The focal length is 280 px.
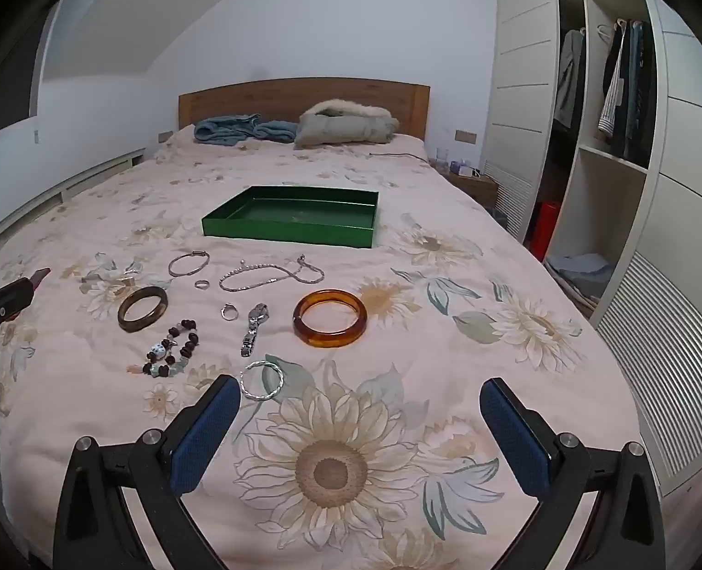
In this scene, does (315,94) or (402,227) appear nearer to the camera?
(402,227)

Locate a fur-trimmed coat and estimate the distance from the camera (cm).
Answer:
(347, 124), 132.8 cm

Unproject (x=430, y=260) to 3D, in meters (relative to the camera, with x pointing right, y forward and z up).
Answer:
(0.116, 0.403, 0.036)

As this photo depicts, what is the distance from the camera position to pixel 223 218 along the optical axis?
50.8cm

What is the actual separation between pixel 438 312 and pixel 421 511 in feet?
0.69

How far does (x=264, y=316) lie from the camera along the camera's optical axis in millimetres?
294

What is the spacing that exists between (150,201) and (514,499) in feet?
3.18

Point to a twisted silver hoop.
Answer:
(263, 379)

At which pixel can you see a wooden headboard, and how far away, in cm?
[303,99], 161.9 cm

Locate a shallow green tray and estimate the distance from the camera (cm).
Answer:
(289, 232), 43.1 cm

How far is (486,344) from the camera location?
10.33 inches

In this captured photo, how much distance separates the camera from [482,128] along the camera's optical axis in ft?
5.62

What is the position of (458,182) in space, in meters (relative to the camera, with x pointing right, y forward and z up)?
(0.660, 1.586, 0.639)

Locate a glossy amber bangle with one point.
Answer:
(330, 318)

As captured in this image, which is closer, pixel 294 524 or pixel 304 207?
pixel 294 524

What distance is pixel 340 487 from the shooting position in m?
0.16

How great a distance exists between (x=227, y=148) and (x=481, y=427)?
174.1 cm

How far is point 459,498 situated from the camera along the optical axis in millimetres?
141

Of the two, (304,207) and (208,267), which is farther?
(304,207)

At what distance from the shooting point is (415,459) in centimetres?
17.3

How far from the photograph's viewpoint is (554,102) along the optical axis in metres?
0.93

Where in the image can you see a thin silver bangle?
[188,263]

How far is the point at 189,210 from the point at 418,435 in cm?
63.5
